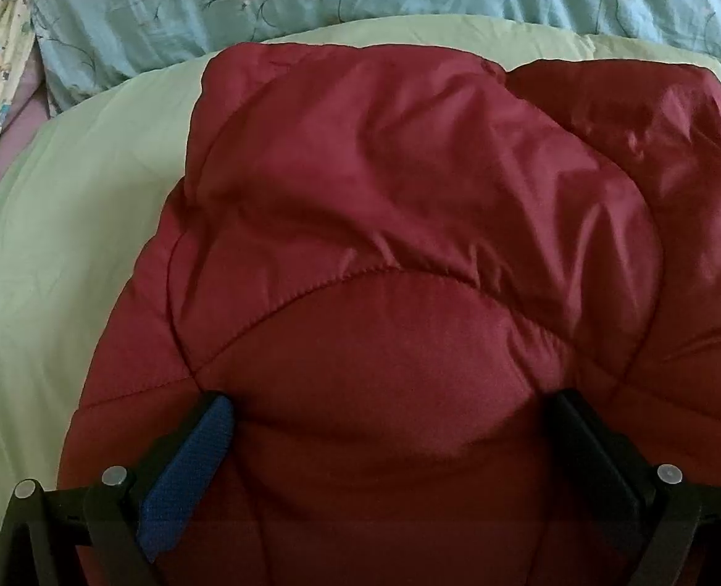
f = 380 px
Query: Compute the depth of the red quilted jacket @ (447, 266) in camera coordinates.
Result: 0.12 metres
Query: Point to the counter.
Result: I don't see any counter in this image.
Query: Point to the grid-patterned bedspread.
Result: I can't tell, because I don't see any grid-patterned bedspread.
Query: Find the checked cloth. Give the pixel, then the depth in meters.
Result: I can't see the checked cloth here.
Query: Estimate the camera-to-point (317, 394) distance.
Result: 0.11 metres
